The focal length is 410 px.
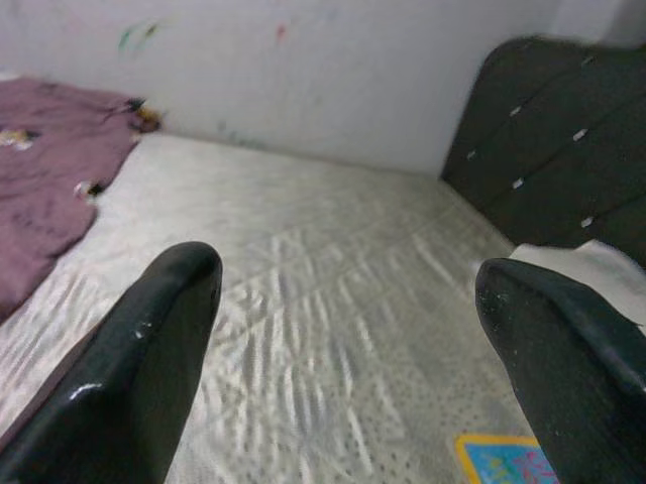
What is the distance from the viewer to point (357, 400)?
23.01 inches

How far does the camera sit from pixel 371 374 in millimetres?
637

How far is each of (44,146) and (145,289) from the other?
1.176 metres

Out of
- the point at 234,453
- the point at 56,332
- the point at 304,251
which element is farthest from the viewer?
the point at 304,251

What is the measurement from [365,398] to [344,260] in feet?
1.232

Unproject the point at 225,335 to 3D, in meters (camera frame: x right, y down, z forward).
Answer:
(-0.157, 0.148, 0.639)

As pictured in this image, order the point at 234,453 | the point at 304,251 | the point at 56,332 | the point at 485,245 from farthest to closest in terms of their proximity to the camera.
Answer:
the point at 485,245 > the point at 304,251 > the point at 56,332 > the point at 234,453

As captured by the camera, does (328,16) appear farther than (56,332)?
Yes

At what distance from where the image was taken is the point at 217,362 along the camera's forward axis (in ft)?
1.933

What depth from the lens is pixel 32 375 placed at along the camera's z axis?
50.8 cm

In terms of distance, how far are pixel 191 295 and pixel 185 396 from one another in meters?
0.020

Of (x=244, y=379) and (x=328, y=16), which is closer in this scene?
(x=244, y=379)

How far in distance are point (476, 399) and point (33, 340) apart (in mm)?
644

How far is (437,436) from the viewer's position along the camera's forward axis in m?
0.564

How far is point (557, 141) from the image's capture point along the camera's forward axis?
1092 millimetres

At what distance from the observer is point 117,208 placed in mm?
891

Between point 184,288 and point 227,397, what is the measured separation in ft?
1.691

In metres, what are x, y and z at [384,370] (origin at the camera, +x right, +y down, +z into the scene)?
(0.089, 0.206, 0.650)

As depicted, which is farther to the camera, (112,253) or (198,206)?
(198,206)

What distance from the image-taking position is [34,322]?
0.579 meters

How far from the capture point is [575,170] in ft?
3.376

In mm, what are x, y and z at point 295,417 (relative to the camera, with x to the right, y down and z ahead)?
(-42, 232, 537)
